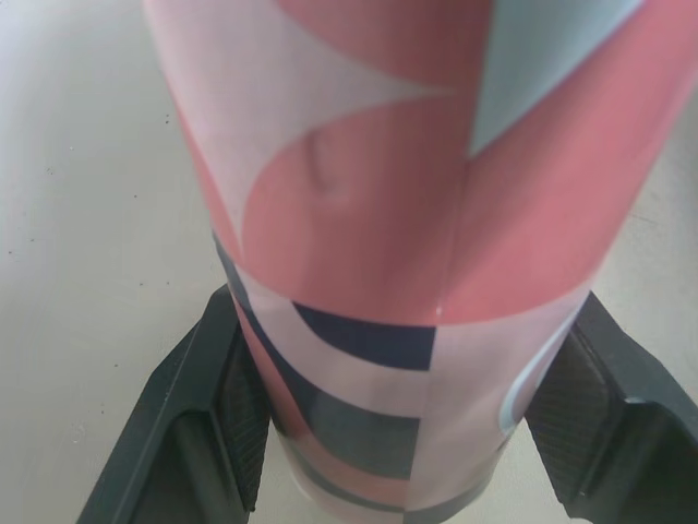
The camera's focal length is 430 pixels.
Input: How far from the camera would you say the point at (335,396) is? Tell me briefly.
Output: About 2.3 in.
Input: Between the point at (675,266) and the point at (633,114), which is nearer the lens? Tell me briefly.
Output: Should be the point at (633,114).
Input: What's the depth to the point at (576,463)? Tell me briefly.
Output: Around 2.5 in.
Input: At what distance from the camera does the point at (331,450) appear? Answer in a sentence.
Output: The point at (331,450) sits about 2.5 in away.
